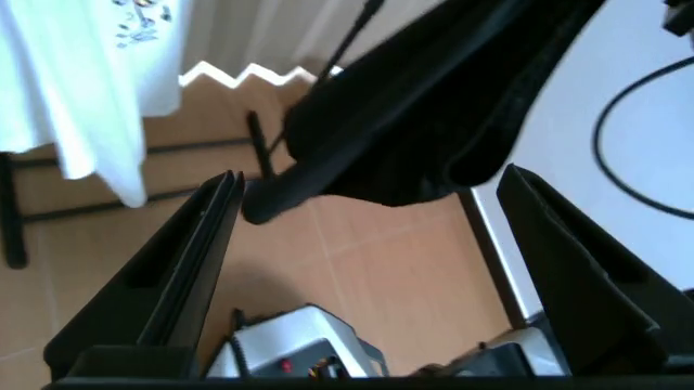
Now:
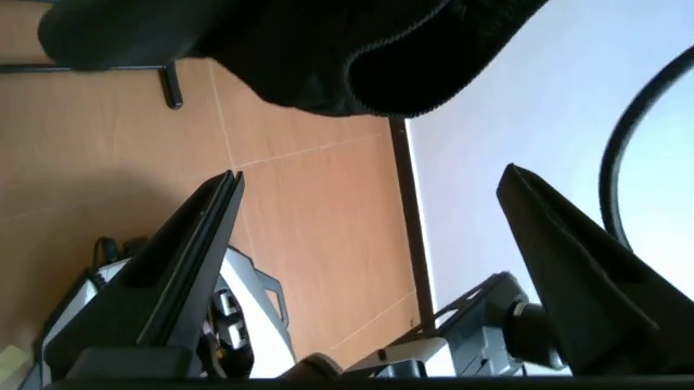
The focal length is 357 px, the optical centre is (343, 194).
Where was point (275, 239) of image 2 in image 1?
[371, 318]
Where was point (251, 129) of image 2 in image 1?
[337, 220]
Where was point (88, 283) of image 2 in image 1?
[227, 345]
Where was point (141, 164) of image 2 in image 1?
[255, 257]
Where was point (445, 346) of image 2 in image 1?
[537, 332]
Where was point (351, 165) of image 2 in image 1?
[431, 242]
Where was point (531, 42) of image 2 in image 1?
[570, 99]
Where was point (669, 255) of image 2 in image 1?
out of view
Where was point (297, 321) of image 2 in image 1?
out of view
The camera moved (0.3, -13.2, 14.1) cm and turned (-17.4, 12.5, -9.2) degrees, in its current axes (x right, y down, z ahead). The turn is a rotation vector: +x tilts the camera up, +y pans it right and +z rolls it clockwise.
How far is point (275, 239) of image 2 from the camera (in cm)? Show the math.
In image 1: (371, 318)
Lens distortion: small
Without the rotation = (371, 318) rotated by (17.4, -12.5, 9.2) degrees = (282, 202)
Shift in y = 202 - 239 = -37 px
Pixels from centre = 202 - 194 = 8 px
Depth = (focal length * move down - pixels from centre * move ahead) / shift = (357 * (-13.2) - 8 * 14.1) / (-37) = (-4712.4 - 112.8) / (-37) = -4825.2 / (-37) = 130.4 cm
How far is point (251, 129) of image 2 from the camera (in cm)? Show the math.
In image 1: (337, 220)
Lens distortion: small
Without the rotation = (337, 220) rotated by (17.4, -12.5, 9.2) degrees = (261, 101)
Shift in y = 101 - 129 = -28 px
Pixels from centre = 101 - 194 = -93 px
Depth = (focal length * move down - pixels from centre * move ahead) / shift = (357 * (-13.2) - (-93) * 14.1) / (-28) = (-4712.4 - (-1311.3)) / (-28) = -3401.1 / (-28) = 121.5 cm
